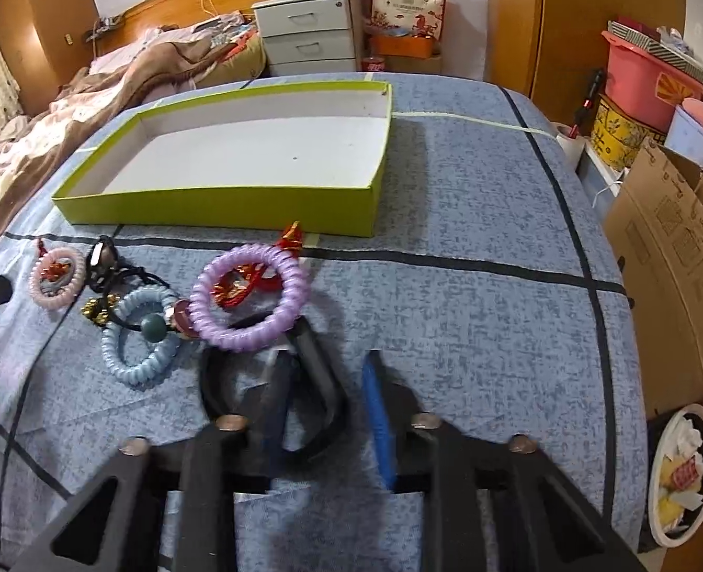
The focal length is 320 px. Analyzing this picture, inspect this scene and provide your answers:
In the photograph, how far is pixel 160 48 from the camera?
2.403 feet

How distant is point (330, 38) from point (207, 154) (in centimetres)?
116.2

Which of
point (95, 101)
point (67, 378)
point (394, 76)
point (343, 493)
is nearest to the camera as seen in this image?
point (343, 493)

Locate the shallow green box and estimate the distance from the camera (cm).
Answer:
[223,212], 16.8 cm

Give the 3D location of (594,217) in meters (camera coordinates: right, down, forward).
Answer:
(0.169, -0.046, 0.172)

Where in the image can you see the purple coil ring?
[294, 290]

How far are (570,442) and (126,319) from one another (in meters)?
0.23

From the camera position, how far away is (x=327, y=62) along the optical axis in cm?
110.3

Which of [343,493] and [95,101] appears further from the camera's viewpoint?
[95,101]

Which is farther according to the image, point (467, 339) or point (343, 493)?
point (467, 339)

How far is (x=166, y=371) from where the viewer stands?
0.13 m

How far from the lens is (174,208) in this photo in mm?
170

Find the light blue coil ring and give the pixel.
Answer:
(113, 353)

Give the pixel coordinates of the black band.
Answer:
[215, 390]

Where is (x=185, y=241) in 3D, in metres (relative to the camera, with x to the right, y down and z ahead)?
(-0.101, -0.027, 0.177)

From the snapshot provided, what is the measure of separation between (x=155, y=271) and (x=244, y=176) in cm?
9.2

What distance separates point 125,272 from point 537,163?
0.29 m

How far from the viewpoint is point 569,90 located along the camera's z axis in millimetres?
672

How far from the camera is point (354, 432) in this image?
11.3 cm

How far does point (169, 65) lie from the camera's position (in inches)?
28.00

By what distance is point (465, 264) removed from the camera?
0.506 feet
